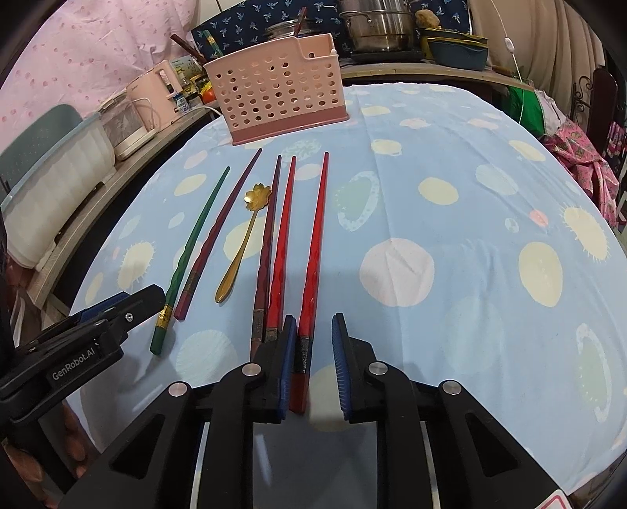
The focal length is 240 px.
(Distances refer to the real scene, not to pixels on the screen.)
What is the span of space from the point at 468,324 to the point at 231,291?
0.15 meters

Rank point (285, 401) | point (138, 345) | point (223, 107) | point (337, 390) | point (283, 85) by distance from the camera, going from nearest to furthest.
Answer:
point (285, 401), point (337, 390), point (138, 345), point (283, 85), point (223, 107)

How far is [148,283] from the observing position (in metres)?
0.19

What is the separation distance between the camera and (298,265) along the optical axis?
158 mm

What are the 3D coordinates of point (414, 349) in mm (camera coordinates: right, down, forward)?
(49, 43, 108)

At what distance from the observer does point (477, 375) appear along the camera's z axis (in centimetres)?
8.9

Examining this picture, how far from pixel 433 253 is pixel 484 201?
0.249 feet

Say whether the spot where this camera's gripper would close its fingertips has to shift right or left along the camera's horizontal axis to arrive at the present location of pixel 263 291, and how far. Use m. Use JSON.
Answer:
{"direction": "left", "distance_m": 0.033}

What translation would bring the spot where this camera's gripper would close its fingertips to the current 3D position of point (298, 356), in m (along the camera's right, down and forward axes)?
(-0.009, 0.011, -0.012)

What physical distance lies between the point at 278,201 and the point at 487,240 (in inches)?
6.76

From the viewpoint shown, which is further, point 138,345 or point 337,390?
point 138,345

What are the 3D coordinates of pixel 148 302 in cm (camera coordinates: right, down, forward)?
(-10.8, 2.6, 12.9)

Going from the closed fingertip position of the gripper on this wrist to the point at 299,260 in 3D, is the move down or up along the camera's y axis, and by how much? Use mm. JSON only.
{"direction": "up", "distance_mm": 38}

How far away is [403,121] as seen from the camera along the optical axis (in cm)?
26.8

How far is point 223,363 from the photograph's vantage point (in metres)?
0.13

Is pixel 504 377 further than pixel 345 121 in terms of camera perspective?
No

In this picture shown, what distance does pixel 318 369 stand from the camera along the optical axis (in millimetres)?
114

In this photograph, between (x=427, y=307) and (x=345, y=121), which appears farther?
(x=345, y=121)

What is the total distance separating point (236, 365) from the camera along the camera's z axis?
0.12 m

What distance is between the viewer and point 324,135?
0.902 feet

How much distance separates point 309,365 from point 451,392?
0.07m

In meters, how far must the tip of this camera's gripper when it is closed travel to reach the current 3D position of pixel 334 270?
0.04

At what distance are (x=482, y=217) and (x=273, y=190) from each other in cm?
18.1

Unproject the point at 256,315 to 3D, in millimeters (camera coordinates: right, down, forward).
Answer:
(-34, 31, 138)

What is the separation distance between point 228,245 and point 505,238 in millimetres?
211

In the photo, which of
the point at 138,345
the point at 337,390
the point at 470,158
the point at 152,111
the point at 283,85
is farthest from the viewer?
the point at 152,111

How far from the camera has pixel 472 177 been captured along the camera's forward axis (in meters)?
0.17
